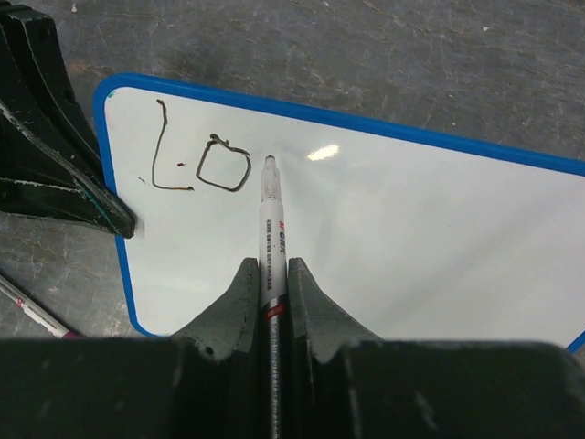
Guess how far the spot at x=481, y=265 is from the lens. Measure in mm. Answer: 221 mm
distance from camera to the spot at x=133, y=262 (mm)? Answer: 256 mm
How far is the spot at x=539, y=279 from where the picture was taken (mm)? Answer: 222 mm
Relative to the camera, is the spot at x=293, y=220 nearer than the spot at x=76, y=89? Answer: Yes
